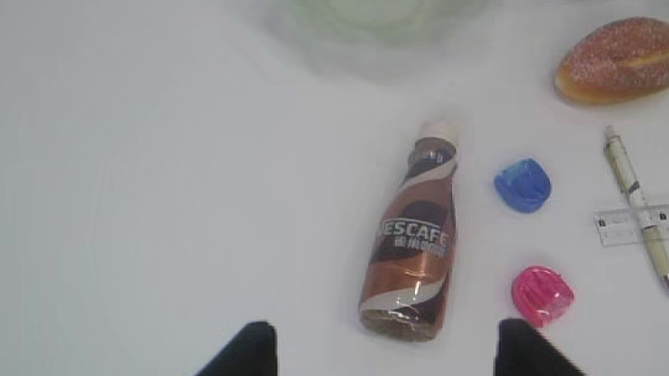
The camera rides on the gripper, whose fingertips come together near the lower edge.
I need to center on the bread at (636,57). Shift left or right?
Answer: right
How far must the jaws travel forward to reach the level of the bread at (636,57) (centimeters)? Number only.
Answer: 39.4
